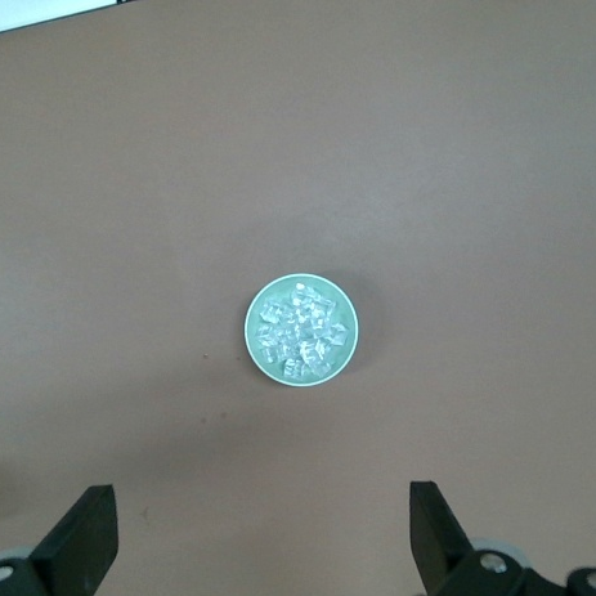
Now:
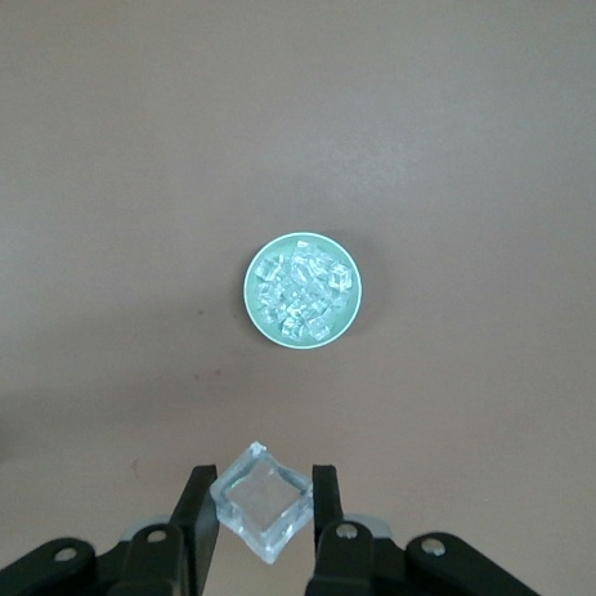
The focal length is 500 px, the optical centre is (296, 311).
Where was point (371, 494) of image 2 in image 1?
[383, 532]
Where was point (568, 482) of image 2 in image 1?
[582, 509]
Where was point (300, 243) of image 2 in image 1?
[298, 285]
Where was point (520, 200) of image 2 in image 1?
[505, 232]
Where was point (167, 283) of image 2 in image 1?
[172, 330]
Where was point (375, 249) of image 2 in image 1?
[369, 286]
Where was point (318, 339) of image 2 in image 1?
[320, 375]
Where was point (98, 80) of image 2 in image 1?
[102, 145]
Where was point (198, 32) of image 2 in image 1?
[193, 98]
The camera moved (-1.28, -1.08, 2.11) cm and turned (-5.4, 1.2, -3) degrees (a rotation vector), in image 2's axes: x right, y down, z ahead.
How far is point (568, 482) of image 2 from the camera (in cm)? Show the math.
Same point in image 1: (582, 509)
Lens distortion: small
With the camera's turn undone = (582, 509) rotated by (5.4, -1.2, 3) degrees = (550, 468)
Disparity in x = 550 − 568 = -18 px
Pixels from centre = 550 − 296 = 254 px
Depth = (focal length × move right − pixels from centre × move ahead) ÷ disparity = (500 × (-1.28) − 254 × 2.11) ÷ (-18) = (-640 − 535.94) ÷ (-18) = -1175.94 ÷ (-18) = 65.3 cm
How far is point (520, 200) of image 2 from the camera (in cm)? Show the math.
Same point in image 1: (505, 232)
Lens distortion: small
With the camera's turn undone = (505, 232) rotated by (5.4, -1.2, 3) degrees = (502, 195)
Disparity in x = 502 − 520 = -18 px
Pixels from centre = 502 − 296 = 206 px
Depth = (focal length × move right − pixels from centre × move ahead) ÷ disparity = (500 × (-1.28) − 206 × 2.11) ÷ (-18) = (-640 − 434.66) ÷ (-18) = -1074.66 ÷ (-18) = 59.7 cm
